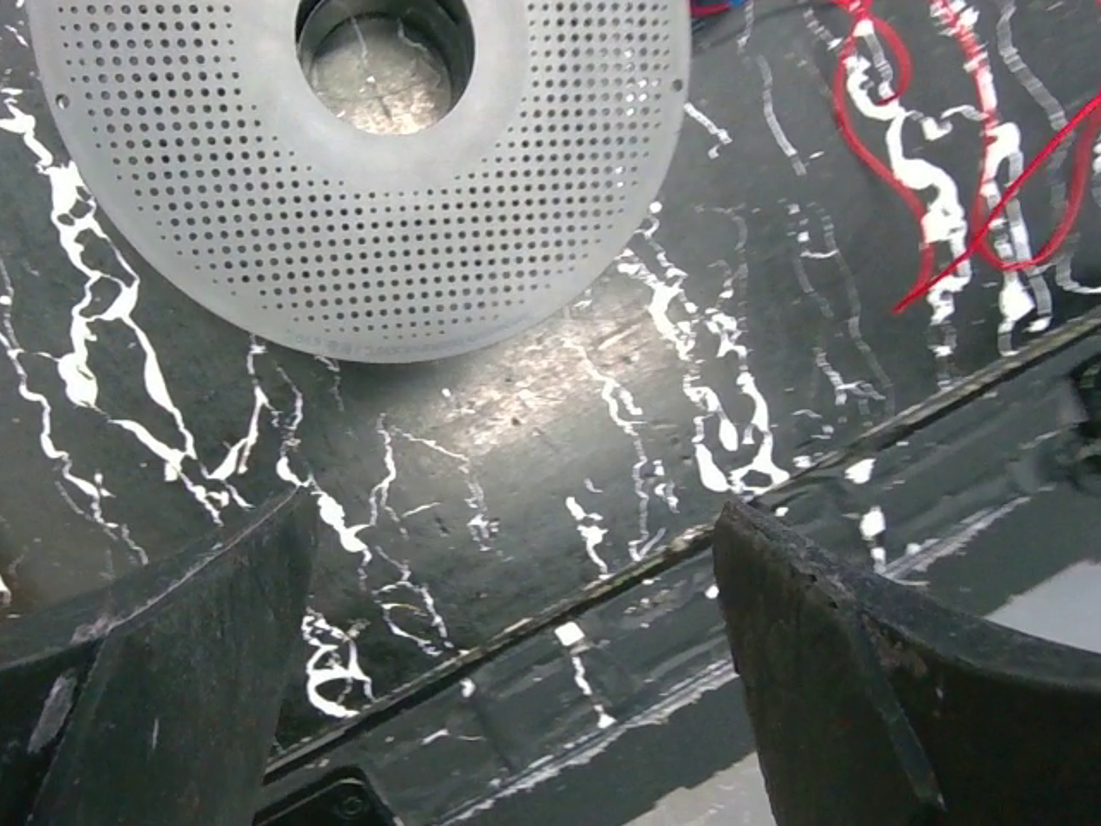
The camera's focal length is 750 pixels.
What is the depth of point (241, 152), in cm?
22.4
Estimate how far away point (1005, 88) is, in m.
0.34
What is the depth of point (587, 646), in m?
0.36
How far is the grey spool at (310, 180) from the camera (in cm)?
23.4
